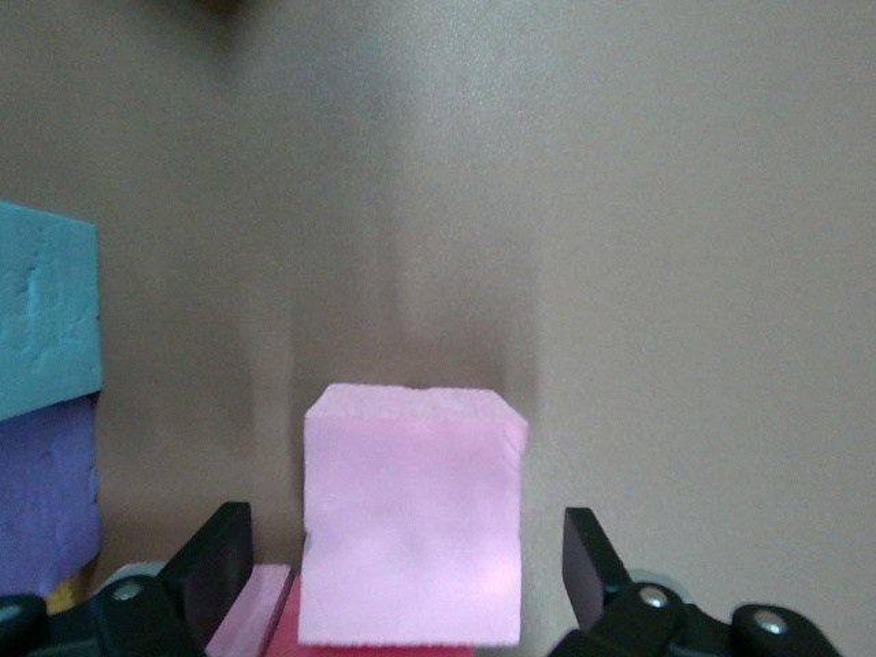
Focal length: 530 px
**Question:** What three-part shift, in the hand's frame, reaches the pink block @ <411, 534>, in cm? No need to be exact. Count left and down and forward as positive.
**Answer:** +0, -1, -3

